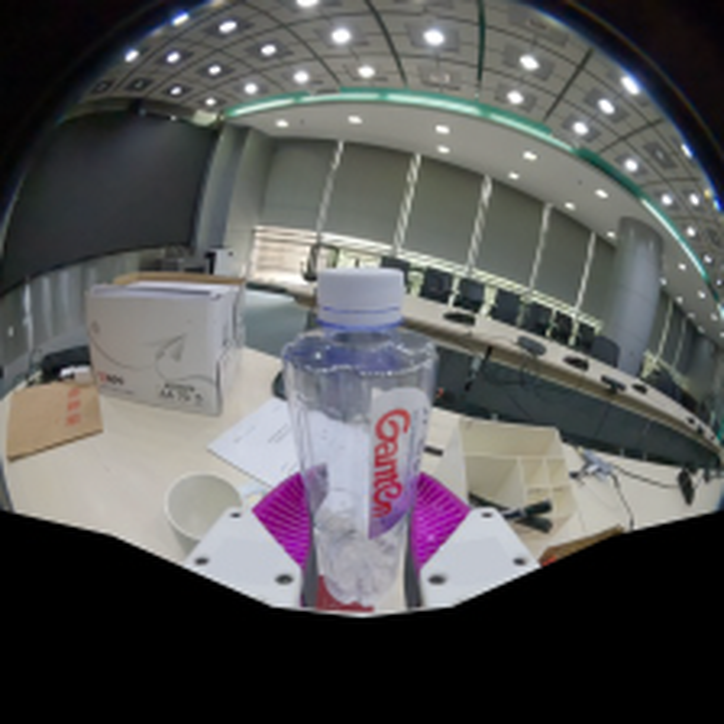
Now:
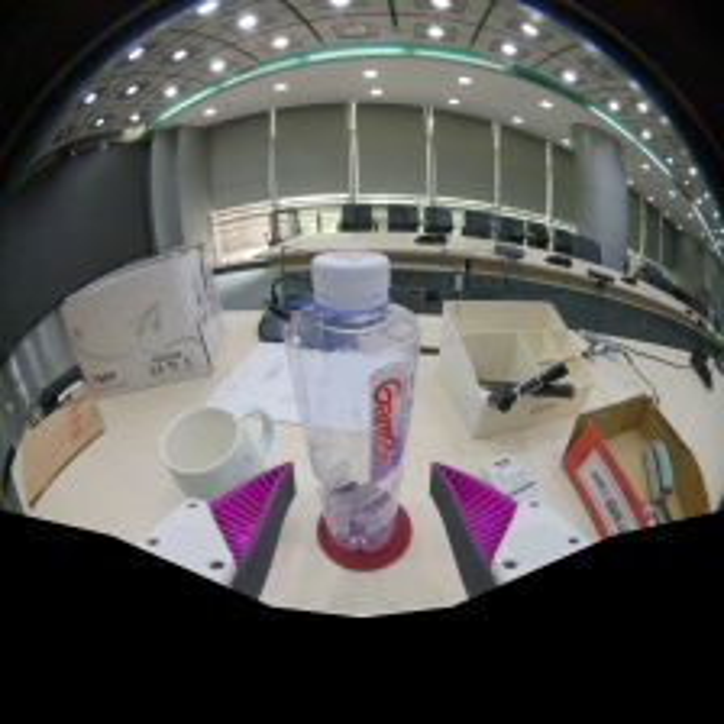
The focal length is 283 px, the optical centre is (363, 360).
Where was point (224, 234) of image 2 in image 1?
[263, 250]
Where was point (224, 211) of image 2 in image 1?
[269, 228]
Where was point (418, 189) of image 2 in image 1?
[459, 258]
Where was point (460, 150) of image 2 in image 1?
[508, 227]
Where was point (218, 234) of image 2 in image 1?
[257, 248]
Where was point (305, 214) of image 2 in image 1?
[345, 256]
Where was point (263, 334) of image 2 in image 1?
[277, 390]
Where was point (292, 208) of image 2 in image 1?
[335, 245]
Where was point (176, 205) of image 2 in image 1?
[225, 206]
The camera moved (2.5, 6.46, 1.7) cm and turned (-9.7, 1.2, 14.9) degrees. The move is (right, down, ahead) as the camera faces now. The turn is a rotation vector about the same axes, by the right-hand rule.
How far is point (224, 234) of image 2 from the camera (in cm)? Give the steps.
In image 1: (263, 250)
Lens distortion: too large to triangulate
Depth by eye ≈ 444.8 cm
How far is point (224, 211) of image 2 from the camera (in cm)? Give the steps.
In image 1: (269, 228)
Lens distortion: too large to triangulate
Depth by eye ≈ 419.5 cm
